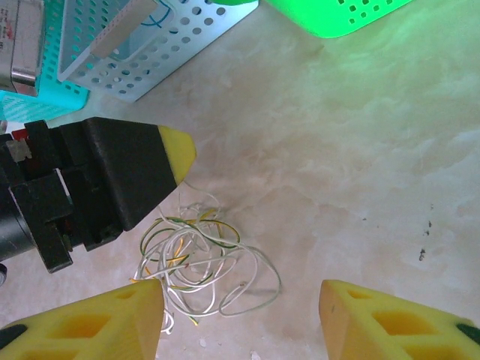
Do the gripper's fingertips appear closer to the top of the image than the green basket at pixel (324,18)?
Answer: No.
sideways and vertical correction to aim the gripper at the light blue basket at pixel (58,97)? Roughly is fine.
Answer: 25 centimeters left, then 0 centimeters up.
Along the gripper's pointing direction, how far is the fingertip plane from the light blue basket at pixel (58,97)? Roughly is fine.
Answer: 35 centimeters.
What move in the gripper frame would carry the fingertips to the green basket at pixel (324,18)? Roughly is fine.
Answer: 5 centimeters right, then 9 centimeters up, then 14 centimeters forward.
